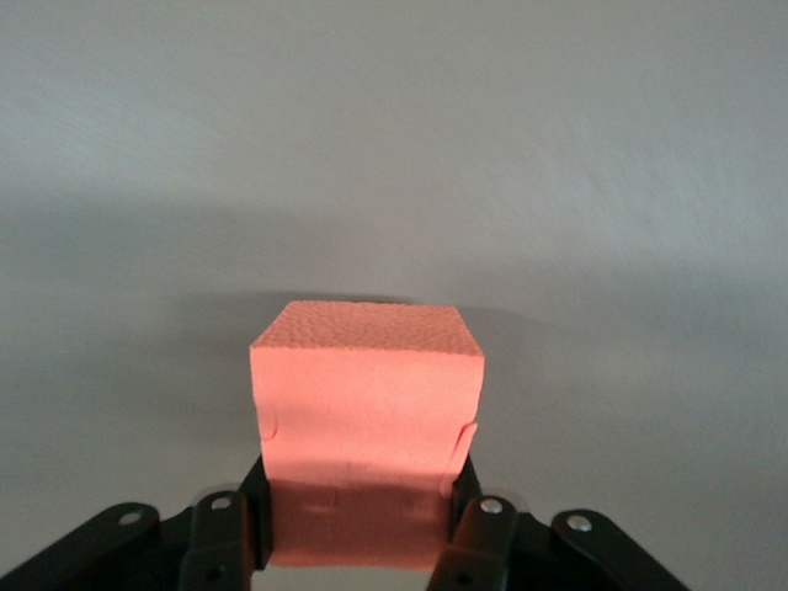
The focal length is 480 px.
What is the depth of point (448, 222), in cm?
19.9
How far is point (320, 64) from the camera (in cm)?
18.8
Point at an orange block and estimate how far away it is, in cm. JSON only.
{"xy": [367, 388], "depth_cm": 12.3}
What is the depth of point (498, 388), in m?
0.21
